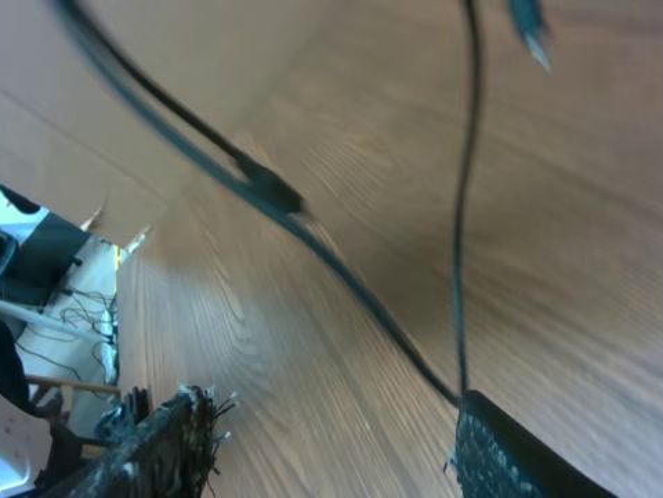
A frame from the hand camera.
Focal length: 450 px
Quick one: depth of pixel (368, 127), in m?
About 0.65 m from the camera.
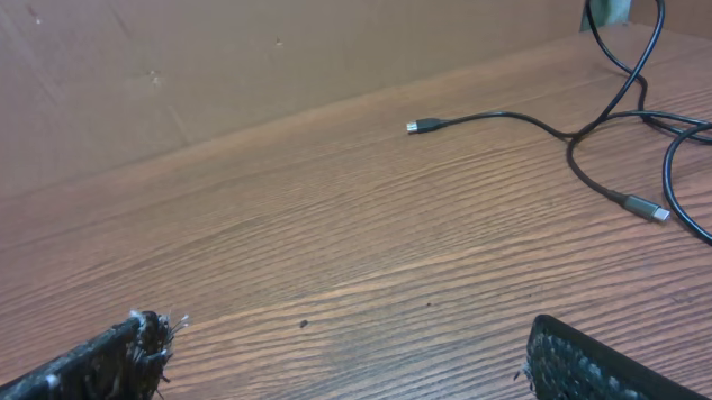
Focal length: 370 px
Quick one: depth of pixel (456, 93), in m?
About 0.52 m from the camera.
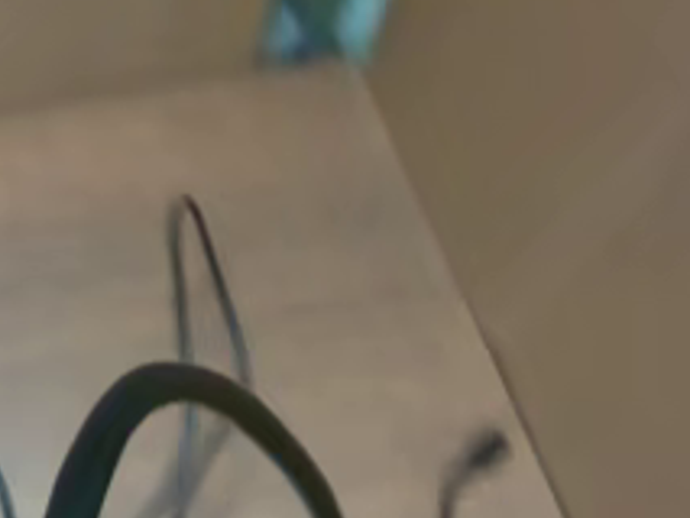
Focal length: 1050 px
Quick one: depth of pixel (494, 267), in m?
About 0.60 m from the camera.
